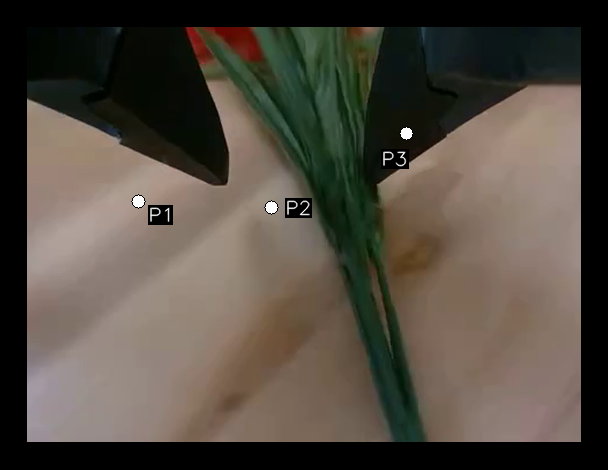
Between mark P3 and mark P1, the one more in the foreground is mark P3.
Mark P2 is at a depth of 12 cm.
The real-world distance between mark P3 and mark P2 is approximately 6 cm.
